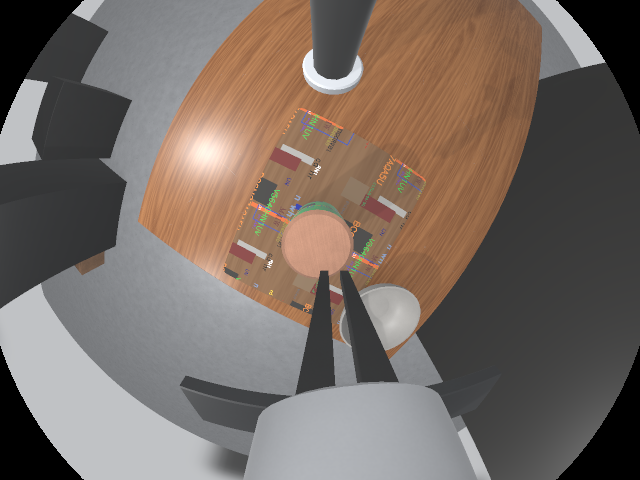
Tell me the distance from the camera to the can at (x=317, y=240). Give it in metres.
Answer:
around 0.206 m
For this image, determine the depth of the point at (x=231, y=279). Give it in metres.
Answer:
around 0.340 m
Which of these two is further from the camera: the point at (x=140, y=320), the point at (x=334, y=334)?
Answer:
the point at (x=140, y=320)
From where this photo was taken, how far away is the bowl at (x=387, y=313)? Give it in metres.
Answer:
around 0.353 m
